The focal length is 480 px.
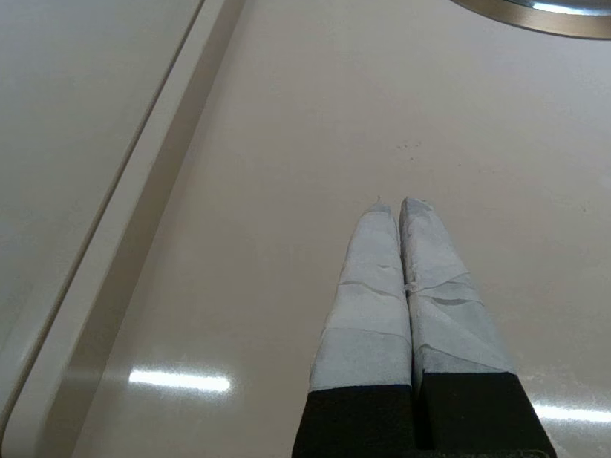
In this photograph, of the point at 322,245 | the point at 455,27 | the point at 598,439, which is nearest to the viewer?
the point at 598,439

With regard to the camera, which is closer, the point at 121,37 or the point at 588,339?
the point at 588,339

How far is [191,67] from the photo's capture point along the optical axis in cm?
30.6

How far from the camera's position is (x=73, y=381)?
211mm

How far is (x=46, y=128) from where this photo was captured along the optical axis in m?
0.335

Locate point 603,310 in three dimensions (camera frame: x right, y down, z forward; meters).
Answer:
(0.149, 0.041, 0.224)

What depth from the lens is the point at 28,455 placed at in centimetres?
19.0

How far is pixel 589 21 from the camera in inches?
14.52

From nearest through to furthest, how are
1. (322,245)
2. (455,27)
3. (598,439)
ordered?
1. (598,439)
2. (322,245)
3. (455,27)

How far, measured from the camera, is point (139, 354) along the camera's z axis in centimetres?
23.1

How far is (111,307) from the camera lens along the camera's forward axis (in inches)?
9.23

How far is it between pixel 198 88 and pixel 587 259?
252 mm

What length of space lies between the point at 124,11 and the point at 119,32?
0.031 meters

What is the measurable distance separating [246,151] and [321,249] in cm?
8.8

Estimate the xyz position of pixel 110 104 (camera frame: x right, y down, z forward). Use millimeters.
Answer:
(-131, -85, 345)

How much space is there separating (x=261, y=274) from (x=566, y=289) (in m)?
0.157

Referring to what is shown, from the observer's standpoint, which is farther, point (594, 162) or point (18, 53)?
point (18, 53)

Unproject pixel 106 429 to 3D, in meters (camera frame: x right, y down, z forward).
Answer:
(-0.085, 0.087, 0.213)

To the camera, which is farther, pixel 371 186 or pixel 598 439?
pixel 371 186

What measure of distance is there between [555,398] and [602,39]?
298mm

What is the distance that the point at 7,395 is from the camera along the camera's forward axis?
0.653 feet

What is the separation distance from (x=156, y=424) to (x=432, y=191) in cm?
18.7

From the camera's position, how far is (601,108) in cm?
31.1
